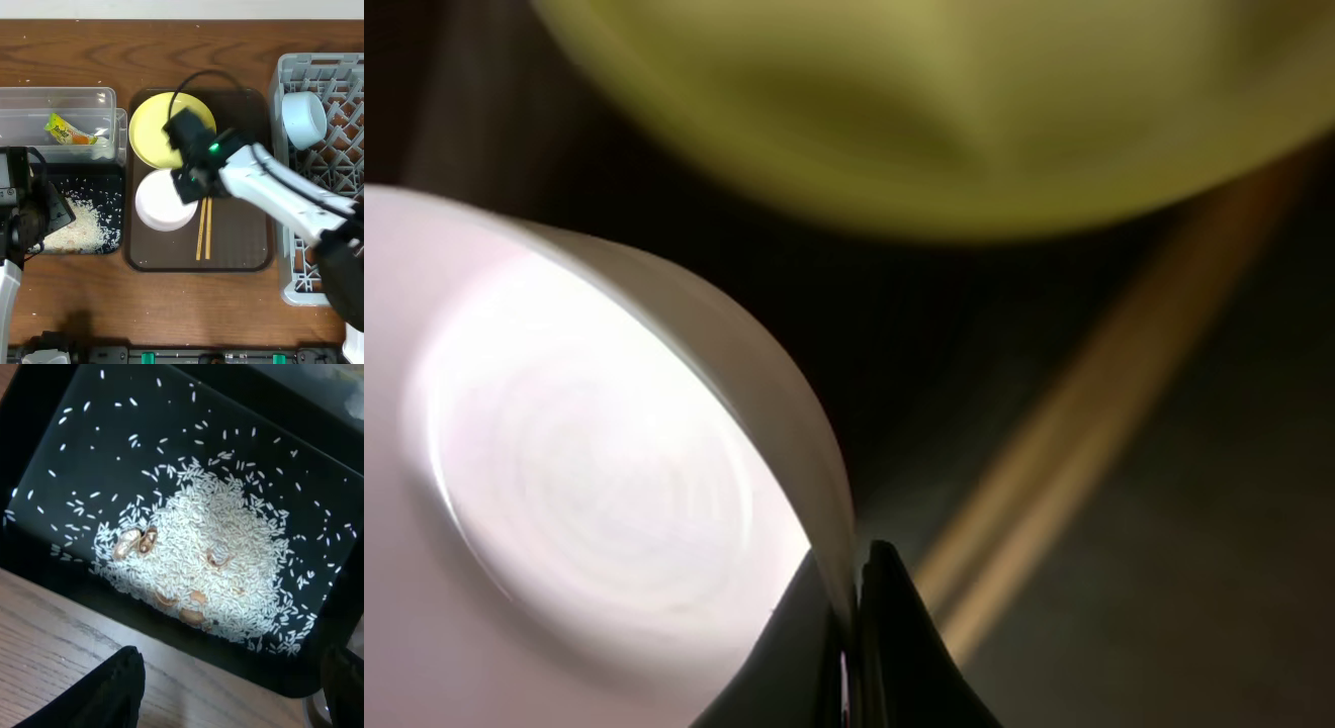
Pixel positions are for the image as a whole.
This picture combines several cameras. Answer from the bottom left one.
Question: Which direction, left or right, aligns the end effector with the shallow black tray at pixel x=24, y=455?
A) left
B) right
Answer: A

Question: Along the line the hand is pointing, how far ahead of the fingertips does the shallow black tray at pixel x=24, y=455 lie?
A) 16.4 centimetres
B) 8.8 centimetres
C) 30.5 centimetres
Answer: A

